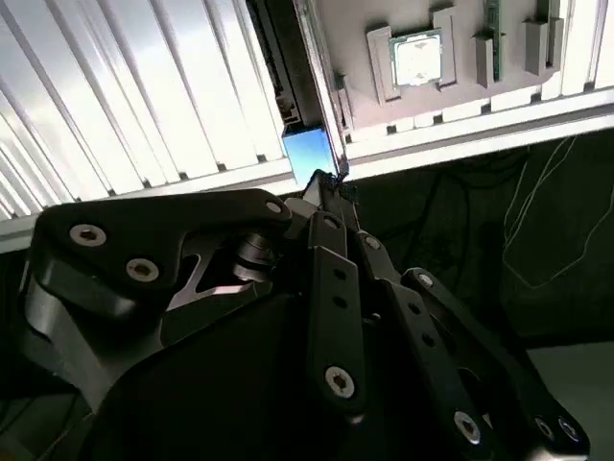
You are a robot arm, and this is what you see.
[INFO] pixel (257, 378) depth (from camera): 6.7 centimeters
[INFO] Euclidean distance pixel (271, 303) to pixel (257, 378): 2.1 centimeters
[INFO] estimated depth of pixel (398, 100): 30.3 centimeters
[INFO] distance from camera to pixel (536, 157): 119.2 centimeters
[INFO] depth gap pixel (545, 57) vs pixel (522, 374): 16.9 centimeters
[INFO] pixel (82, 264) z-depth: 6.7 centimeters
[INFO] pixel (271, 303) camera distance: 8.6 centimeters
